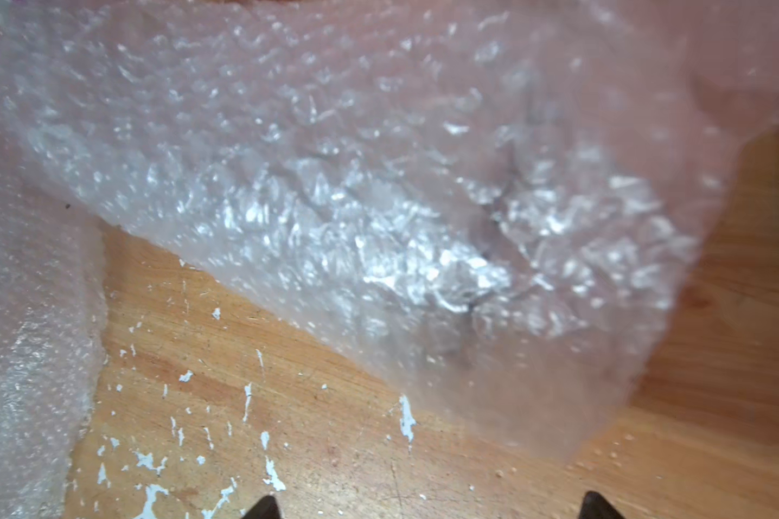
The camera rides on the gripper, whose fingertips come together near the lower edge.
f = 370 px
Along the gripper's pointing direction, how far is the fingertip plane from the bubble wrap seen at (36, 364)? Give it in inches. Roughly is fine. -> 7 inches.
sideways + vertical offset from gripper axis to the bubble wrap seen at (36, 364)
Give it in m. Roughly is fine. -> Left 0.32 metres, then down 0.08 metres.
